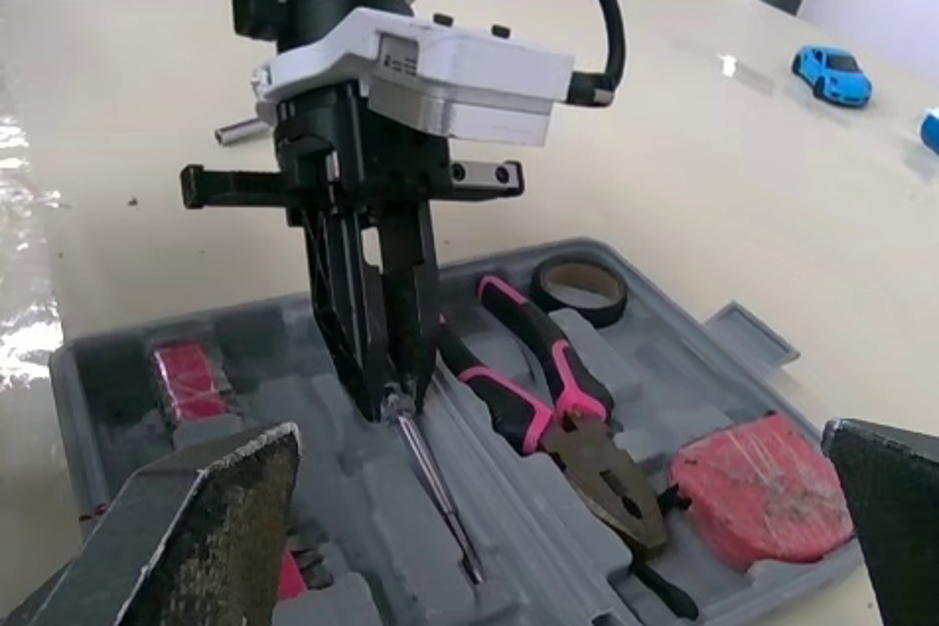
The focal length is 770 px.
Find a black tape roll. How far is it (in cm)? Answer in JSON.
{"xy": [578, 283], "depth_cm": 35.4}
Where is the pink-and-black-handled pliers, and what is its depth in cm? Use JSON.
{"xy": [571, 431], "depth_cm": 27.8}
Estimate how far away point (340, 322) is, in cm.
25.0
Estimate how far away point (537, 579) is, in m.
0.230
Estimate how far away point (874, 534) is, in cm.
9.0
